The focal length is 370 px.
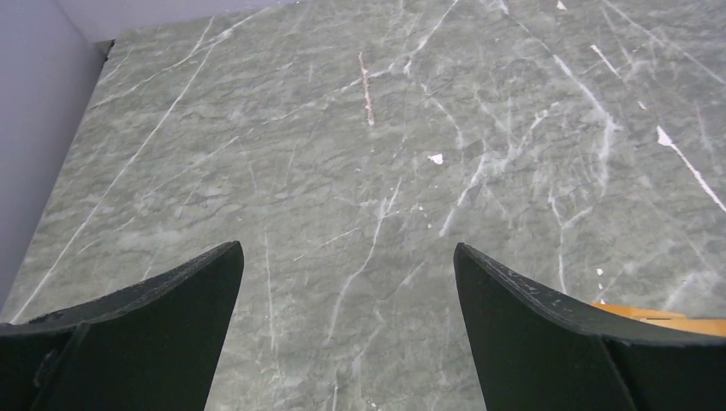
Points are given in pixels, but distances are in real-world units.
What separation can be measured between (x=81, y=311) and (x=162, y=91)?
1.166 feet

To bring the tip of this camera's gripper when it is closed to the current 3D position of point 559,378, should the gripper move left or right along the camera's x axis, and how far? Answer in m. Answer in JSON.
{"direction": "right", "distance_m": 0.044}

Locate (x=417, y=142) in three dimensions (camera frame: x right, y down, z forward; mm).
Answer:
(46, -54, 306)

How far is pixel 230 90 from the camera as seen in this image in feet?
1.194

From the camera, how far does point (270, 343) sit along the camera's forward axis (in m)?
0.228

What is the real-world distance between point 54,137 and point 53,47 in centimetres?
10.5

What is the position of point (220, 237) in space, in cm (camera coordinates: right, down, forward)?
(-10.5, 2.2, 27.4)

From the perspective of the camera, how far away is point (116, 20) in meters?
0.434

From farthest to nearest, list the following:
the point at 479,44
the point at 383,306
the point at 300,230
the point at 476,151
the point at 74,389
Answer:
the point at 479,44, the point at 476,151, the point at 300,230, the point at 383,306, the point at 74,389

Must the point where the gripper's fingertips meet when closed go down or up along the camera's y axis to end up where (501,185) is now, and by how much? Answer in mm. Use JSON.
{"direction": "up", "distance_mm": 34}

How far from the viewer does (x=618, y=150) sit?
0.933 feet

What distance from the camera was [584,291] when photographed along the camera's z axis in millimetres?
228

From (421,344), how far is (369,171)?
5.37 inches

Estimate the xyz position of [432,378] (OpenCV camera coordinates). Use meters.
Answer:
(0.040, 0.097, 0.210)

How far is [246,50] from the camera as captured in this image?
398mm

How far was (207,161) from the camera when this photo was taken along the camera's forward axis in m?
0.316

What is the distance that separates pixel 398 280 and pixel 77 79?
42.7cm

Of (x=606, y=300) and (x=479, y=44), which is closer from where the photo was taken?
(x=606, y=300)

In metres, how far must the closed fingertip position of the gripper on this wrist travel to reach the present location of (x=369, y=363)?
0.101

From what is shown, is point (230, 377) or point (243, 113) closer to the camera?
point (230, 377)

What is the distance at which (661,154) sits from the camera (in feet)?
0.915

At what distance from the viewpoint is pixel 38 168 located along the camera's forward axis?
33.8 cm

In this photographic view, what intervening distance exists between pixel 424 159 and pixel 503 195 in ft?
0.219

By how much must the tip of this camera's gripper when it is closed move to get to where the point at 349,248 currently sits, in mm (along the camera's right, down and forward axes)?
(-2, 11, 109)

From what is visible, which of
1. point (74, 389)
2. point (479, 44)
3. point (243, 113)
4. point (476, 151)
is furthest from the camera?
point (479, 44)

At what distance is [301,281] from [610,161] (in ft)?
0.811

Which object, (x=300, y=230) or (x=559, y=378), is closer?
(x=559, y=378)
